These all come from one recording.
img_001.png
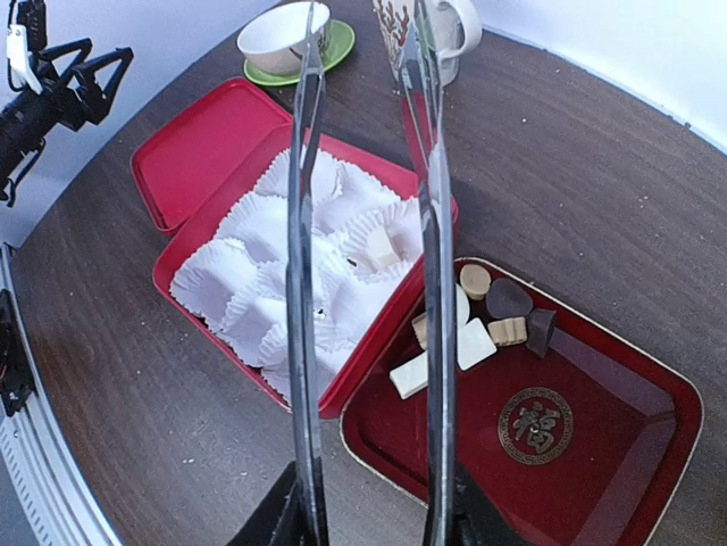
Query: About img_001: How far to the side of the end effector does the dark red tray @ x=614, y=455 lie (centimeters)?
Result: For the dark red tray @ x=614, y=455: 17.4 centimeters right.
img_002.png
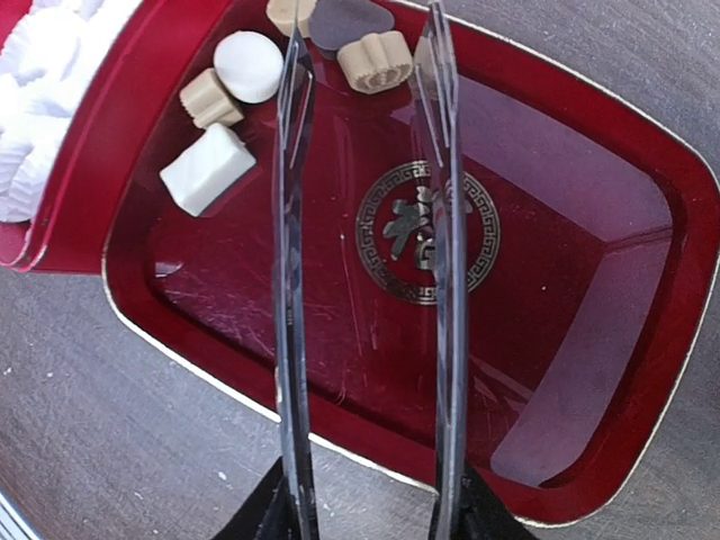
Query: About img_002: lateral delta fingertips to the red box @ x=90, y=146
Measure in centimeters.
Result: 10.2 centimeters left, approximately.
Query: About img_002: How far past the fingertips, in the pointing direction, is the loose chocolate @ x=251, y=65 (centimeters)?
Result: Roughly 9.2 centimeters.
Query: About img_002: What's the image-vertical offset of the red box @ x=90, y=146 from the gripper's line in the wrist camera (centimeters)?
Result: The red box @ x=90, y=146 is 8.3 centimeters up.
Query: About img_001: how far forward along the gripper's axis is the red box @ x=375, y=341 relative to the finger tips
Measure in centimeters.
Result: Roughly 14.3 centimeters.
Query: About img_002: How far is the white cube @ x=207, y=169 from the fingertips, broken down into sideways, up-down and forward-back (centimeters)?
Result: That's 6.5 centimeters left, 6.6 centimeters up and 8.0 centimeters forward.
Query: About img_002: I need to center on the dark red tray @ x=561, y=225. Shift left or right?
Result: Should be right.
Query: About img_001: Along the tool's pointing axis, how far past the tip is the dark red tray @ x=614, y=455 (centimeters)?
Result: Approximately 8.2 centimeters.
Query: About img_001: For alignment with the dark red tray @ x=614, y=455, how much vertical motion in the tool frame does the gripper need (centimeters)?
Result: Just 12.1 centimeters down.
